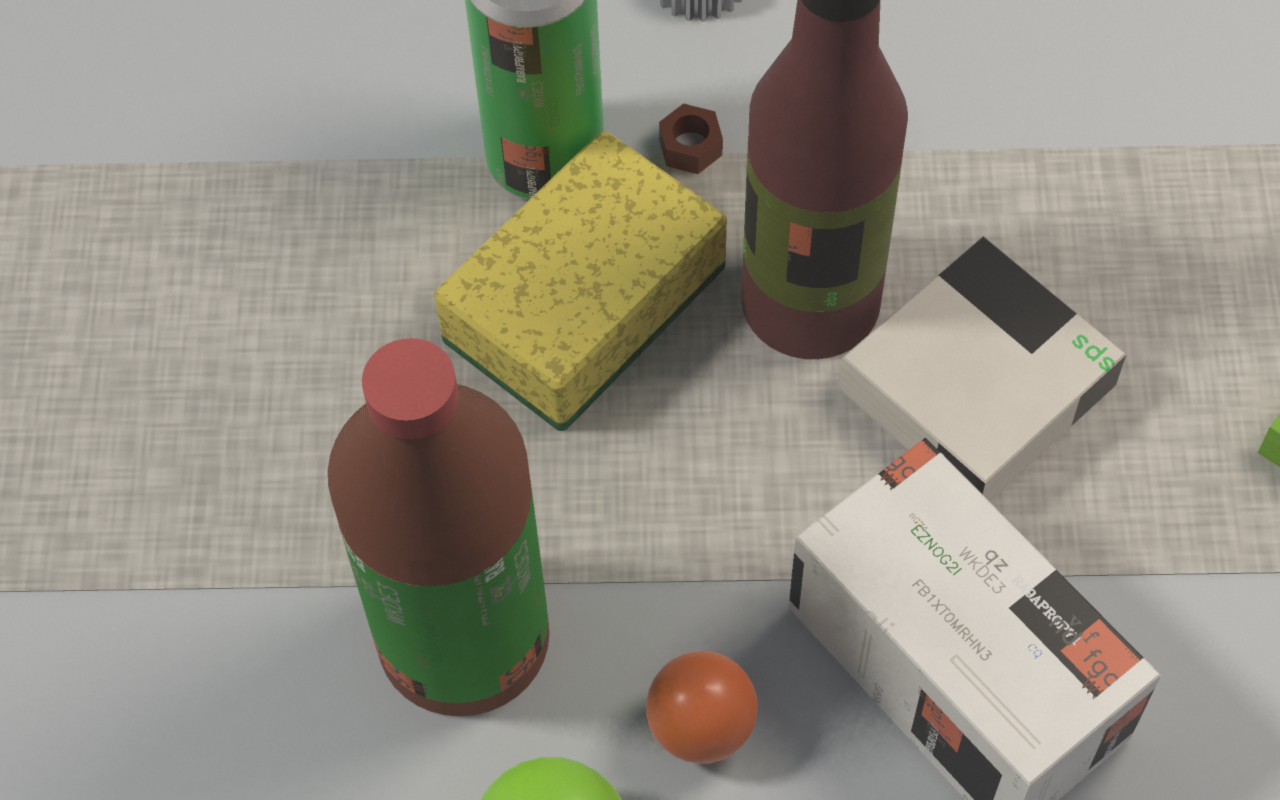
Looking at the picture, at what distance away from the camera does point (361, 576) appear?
0.839 meters

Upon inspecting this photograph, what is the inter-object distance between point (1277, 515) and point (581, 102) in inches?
13.08

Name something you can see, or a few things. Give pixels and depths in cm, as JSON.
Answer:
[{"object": "nut", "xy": [690, 124], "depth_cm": 105.2}, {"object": "ball", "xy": [701, 707], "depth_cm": 88.6}]

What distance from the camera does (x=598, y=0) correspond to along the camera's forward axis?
3.591 ft

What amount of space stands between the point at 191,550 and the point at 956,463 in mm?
313

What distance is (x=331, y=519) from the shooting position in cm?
97.0

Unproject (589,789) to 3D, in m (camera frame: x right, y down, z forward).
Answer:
(-0.018, 0.142, 0.863)

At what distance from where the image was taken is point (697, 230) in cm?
98.6

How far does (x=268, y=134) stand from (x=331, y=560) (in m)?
0.214

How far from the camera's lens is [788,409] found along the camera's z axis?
991mm

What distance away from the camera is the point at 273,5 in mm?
1096

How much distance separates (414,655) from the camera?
87.9 centimetres

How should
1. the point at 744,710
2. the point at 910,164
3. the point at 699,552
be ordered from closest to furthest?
the point at 744,710
the point at 699,552
the point at 910,164

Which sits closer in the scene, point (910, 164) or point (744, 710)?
point (744, 710)

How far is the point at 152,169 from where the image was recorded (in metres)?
1.053

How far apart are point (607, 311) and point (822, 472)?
11.1cm

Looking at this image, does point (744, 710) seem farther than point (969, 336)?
No

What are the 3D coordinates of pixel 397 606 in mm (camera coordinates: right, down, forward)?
(-86, 73, 840)
